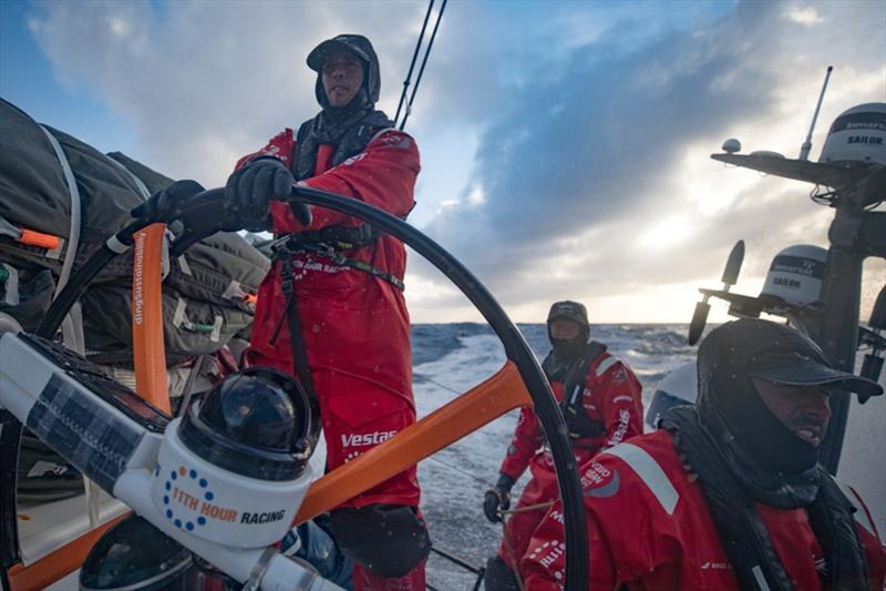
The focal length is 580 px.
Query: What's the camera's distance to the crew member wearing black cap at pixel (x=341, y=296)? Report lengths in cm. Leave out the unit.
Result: 184.9
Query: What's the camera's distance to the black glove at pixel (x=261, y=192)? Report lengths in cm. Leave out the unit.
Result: 112.7
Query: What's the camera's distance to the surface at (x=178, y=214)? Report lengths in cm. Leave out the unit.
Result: 123.4
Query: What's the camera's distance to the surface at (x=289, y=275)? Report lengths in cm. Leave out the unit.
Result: 184.8
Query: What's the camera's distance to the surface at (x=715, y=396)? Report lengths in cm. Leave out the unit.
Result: 191.8
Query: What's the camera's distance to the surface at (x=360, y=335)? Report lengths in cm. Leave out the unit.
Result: 182.8
